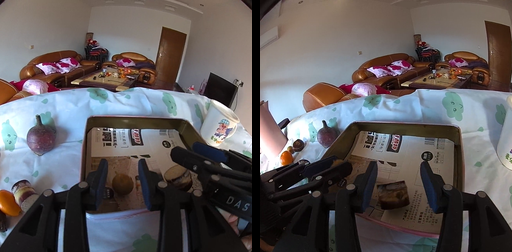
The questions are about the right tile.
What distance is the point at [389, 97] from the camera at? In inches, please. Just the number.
10.7
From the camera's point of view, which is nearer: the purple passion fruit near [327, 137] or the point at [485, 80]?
purple passion fruit near [327, 137]
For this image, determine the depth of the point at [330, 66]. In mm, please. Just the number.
2075
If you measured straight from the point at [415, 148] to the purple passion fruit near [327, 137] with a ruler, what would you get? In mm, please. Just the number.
195
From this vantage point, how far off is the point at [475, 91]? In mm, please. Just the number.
202
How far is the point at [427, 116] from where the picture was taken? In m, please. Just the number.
0.215
